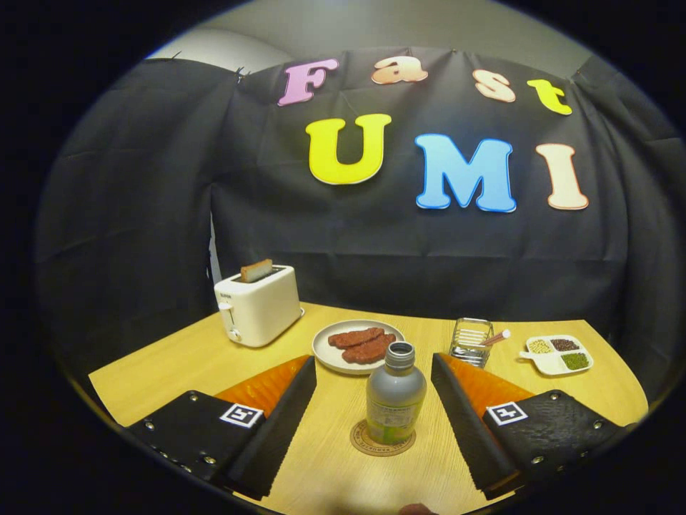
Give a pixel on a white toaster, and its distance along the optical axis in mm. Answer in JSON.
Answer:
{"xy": [258, 305], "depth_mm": 483}

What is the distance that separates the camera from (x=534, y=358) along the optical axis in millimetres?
290

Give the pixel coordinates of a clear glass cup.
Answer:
(471, 341)

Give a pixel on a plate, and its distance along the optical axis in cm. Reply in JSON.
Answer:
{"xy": [343, 357], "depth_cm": 40.1}

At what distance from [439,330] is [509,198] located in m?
0.477

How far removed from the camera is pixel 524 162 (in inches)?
19.34

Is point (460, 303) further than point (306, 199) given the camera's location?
No

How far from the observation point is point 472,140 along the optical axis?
21.92 inches

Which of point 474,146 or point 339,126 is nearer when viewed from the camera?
point 474,146

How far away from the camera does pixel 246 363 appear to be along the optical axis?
0.411 meters

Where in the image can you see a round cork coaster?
(379,449)

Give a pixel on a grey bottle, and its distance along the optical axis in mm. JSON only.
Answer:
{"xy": [396, 396], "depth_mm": 160}

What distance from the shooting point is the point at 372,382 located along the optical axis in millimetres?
178

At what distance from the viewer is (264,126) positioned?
34.63 inches

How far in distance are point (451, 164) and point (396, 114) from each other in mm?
289

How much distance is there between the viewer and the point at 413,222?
67.3cm

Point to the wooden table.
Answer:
(185, 365)

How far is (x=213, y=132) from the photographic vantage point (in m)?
0.916

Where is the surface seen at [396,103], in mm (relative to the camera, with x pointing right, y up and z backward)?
(160, 630, -641)

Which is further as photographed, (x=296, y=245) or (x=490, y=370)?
(x=296, y=245)

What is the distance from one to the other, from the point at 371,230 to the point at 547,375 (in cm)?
65.8

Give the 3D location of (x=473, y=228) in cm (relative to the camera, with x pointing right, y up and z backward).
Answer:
(37.1, 10.1, -59.6)

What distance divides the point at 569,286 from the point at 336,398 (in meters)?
0.731
